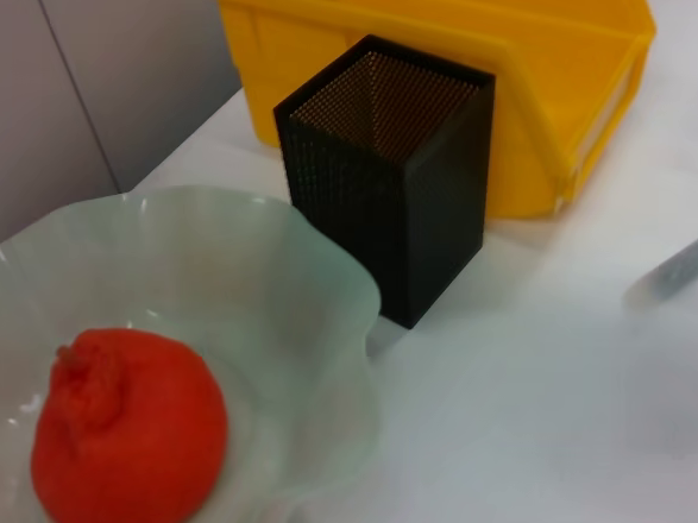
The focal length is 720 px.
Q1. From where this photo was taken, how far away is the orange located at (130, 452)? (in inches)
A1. About 10.7 in

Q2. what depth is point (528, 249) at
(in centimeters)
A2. About 39.6 cm

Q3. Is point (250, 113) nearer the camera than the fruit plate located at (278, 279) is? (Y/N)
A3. N

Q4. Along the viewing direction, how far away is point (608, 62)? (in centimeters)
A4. About 43.5 cm

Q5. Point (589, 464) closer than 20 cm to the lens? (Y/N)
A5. N

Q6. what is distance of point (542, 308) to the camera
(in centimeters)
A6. About 36.7 cm

